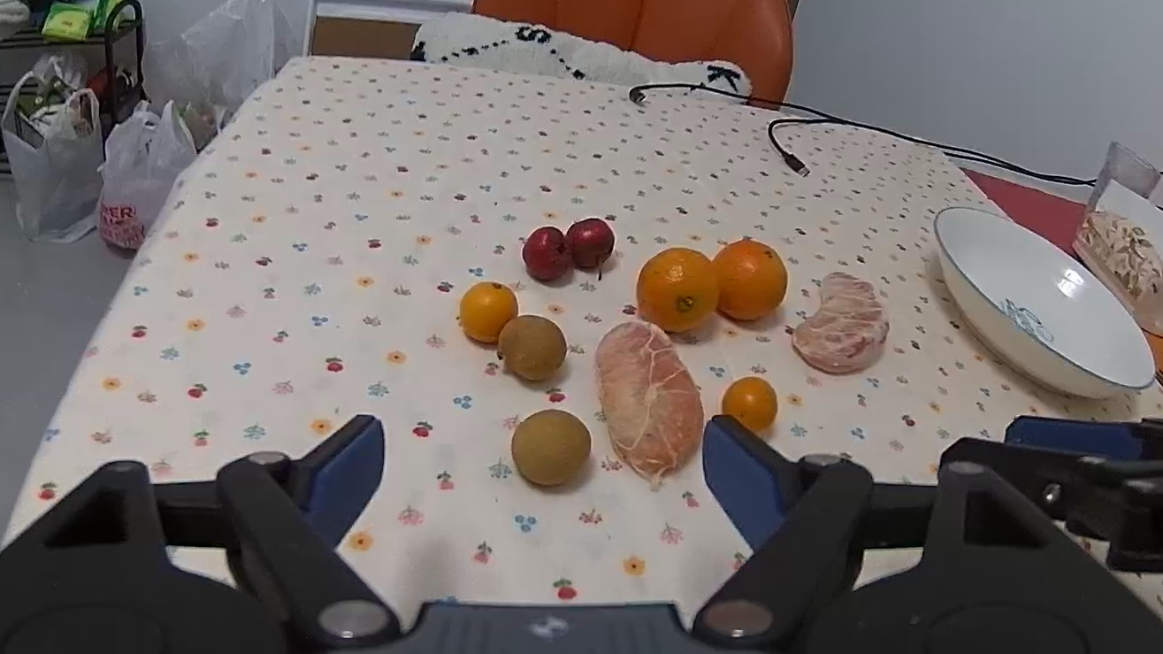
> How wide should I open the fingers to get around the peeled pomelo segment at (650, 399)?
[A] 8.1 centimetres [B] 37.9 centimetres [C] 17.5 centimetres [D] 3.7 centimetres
D
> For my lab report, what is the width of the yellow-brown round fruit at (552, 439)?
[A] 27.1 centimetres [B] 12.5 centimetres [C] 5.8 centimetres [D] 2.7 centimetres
D
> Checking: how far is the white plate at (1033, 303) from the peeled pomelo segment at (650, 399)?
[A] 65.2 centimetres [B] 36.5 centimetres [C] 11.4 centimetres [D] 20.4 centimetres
B
